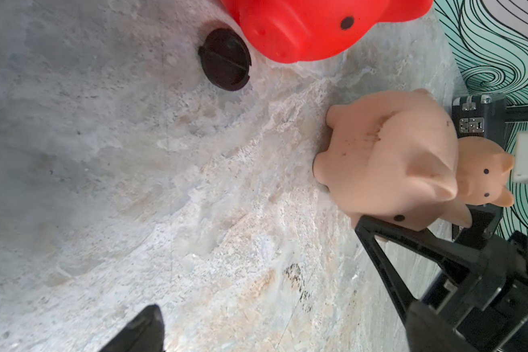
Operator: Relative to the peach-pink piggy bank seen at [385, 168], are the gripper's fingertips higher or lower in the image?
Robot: The gripper's fingertips are lower in the image.
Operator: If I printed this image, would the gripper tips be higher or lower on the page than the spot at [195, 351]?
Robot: In the image, the gripper tips appear higher than the spot at [195, 351].
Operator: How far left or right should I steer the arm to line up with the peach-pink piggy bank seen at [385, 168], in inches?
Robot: Something like 3.0 inches right.
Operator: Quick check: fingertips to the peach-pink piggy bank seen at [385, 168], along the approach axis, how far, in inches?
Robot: 4.6 inches along the approach axis.
